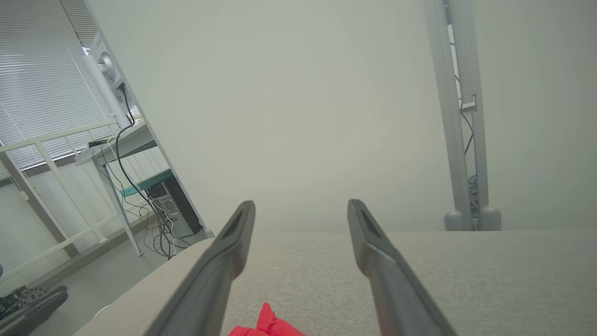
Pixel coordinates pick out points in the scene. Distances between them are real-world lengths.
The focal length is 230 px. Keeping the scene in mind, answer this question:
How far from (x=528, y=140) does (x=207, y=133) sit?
0.872m

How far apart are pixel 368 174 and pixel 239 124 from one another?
431 millimetres

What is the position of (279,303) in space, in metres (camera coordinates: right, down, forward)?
(-0.025, 0.151, 0.296)

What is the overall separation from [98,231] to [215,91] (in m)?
2.479

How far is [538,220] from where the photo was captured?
0.495m

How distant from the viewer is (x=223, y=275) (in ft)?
0.237

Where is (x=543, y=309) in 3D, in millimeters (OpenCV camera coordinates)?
(210, 105, 184)

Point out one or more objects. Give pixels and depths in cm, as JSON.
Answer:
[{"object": "garment", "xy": [266, 324], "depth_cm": 22.6}, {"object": "computer", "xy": [163, 206], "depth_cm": 166.7}]

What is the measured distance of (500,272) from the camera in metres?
0.236

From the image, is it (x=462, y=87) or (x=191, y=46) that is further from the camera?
(x=191, y=46)

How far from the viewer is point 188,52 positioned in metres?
0.702

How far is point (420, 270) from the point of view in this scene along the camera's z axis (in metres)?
0.274

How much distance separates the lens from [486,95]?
0.446 meters

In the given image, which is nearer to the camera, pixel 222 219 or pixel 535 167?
pixel 535 167

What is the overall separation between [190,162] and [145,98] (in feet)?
0.939

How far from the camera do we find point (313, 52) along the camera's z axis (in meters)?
0.552

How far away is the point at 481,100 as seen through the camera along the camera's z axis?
45.4 centimetres

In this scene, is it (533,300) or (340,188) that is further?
(340,188)
